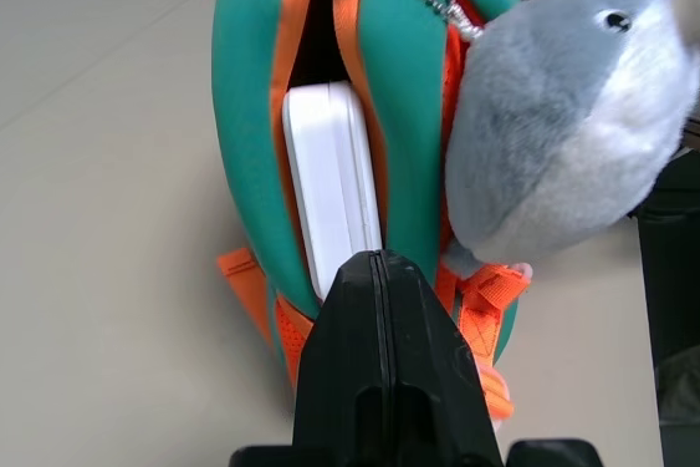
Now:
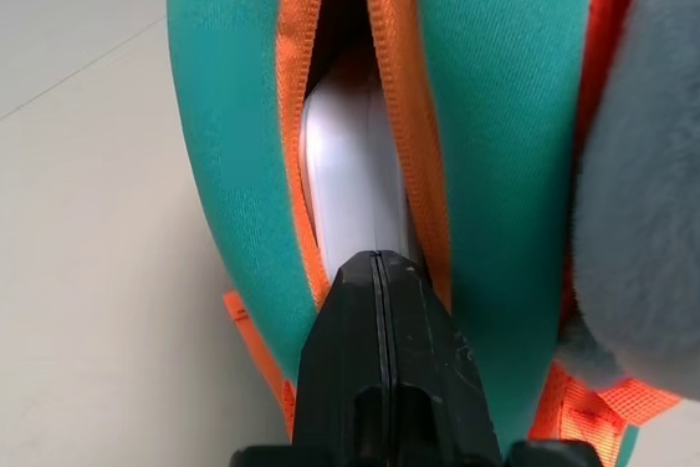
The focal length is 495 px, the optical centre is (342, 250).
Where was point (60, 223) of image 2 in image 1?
[88, 200]
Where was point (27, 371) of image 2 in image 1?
[80, 308]
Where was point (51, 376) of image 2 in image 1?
[98, 311]
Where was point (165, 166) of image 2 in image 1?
[169, 154]
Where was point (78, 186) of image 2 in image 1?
[99, 171]
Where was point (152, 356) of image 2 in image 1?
[172, 296]
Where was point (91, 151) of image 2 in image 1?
[106, 142]
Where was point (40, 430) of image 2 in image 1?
[95, 347]
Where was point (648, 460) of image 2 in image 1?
[534, 357]
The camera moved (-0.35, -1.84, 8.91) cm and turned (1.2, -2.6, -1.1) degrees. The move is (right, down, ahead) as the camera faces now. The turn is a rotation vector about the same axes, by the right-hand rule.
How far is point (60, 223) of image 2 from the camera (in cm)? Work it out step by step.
Match in image 1: (88, 200)
Lens distortion: small
With the camera's turn undone = (88, 200) rotated by (-1.2, 2.6, 1.1) degrees = (117, 207)
Parallax in x = 117 − 60 = 57 px
Pixels from centre = 117 − 342 = -225 px
Depth = (focal length × move right − pixels from centre × move ahead) ÷ parallax = (495 × (-0.35) − (-225) × 8.91) ÷ 57 = (-173.25 − (-2004.75)) ÷ 57 = 1831.5 ÷ 57 = 32.1 cm
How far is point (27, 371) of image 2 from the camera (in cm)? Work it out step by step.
Match in image 1: (80, 308)
Lens distortion: small
With the camera's turn undone = (80, 308) rotated by (-1.2, 2.6, 1.1) degrees = (106, 312)
Parallax in x = 106 − 27 = 79 px
Pixels from centre = 106 − 342 = -236 px
Depth = (focal length × move right − pixels from centre × move ahead) ÷ parallax = (495 × (-0.35) − (-236) × 8.91) ÷ 79 = (-173.25 − (-2102.76)) ÷ 79 = 1929.51 ÷ 79 = 24.4 cm
